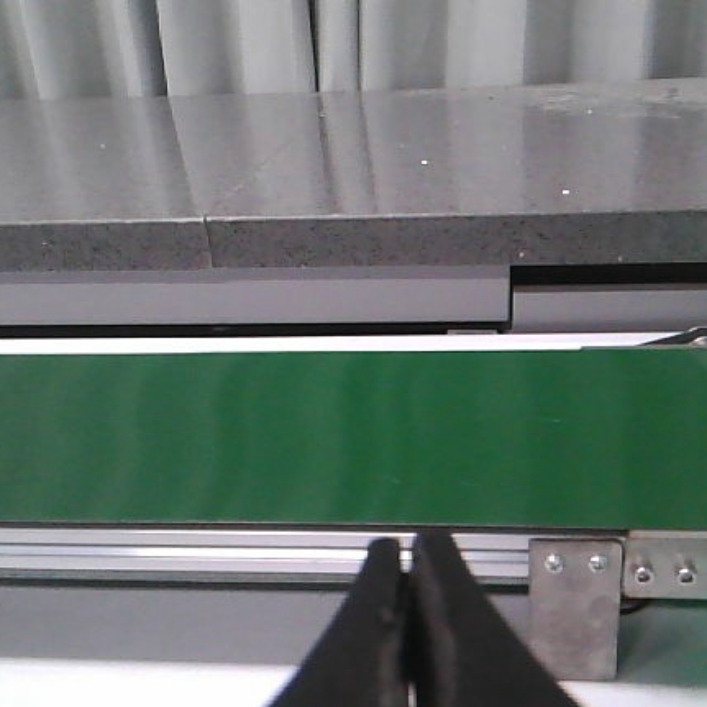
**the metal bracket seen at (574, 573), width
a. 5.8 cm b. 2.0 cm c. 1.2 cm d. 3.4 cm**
d

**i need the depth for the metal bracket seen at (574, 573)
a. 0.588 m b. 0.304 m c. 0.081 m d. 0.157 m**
b

